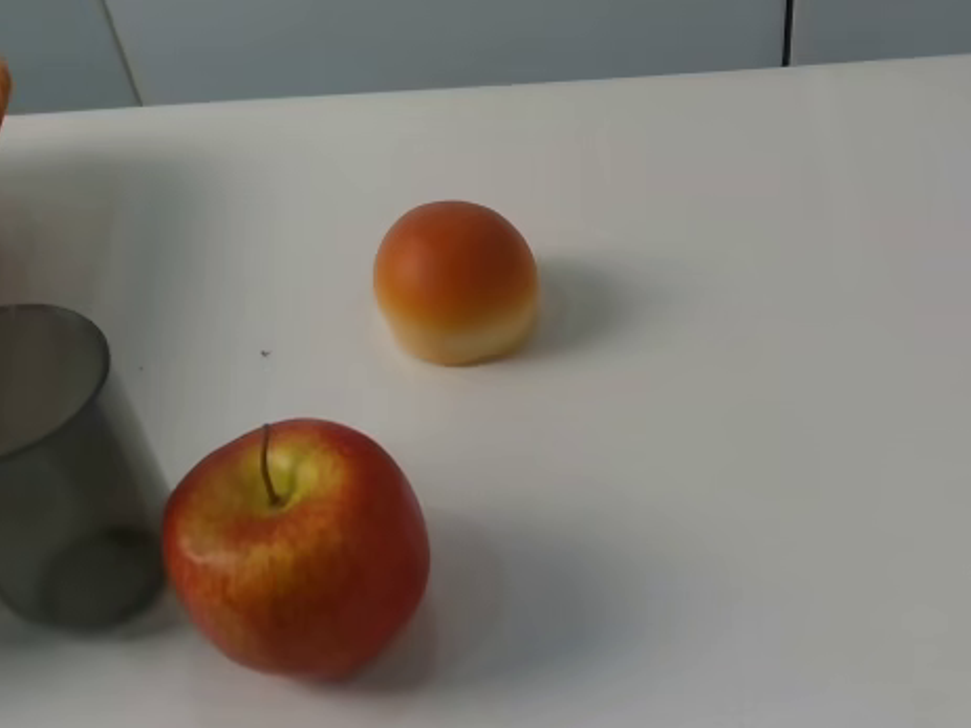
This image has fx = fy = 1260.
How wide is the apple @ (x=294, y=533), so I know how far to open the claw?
Something like 7.6 cm.
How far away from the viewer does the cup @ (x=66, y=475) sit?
38.3 cm.
